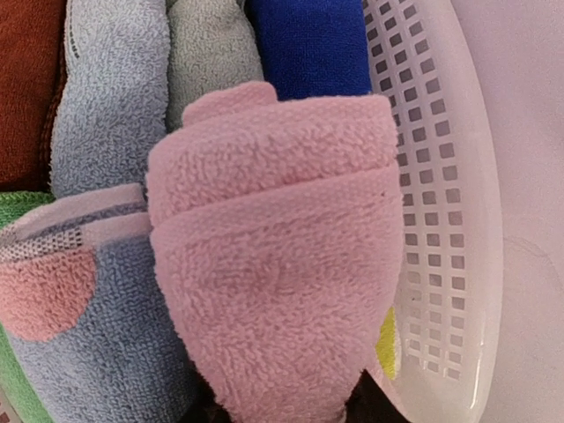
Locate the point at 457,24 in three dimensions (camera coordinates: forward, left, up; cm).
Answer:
(10.5, -8.0, 8.7)

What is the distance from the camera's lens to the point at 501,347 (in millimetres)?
132

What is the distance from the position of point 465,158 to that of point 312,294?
3.85 inches

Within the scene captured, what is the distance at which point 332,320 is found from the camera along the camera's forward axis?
0.202 ft

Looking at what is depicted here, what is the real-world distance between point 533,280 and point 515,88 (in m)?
0.10

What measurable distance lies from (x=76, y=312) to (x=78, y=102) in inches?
3.17

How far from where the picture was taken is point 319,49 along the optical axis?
0.12 m

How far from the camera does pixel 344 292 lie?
0.06 meters

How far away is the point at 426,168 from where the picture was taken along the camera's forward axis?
0.13 meters

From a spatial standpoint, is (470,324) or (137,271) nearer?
(137,271)

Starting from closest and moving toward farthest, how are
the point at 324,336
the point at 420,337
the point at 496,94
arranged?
the point at 324,336, the point at 496,94, the point at 420,337

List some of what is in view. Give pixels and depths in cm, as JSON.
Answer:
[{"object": "rolled pale pink towel", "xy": [273, 291], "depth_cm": 6.0}, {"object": "white slatted basket", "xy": [441, 176], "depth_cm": 12.5}]

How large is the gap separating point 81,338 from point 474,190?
151 millimetres

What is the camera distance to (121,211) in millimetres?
73

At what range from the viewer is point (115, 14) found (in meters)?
0.09

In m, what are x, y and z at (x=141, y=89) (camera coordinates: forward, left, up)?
(0.101, 0.056, 0.047)

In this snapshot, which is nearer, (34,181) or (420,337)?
(34,181)

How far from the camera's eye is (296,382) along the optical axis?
0.06 metres
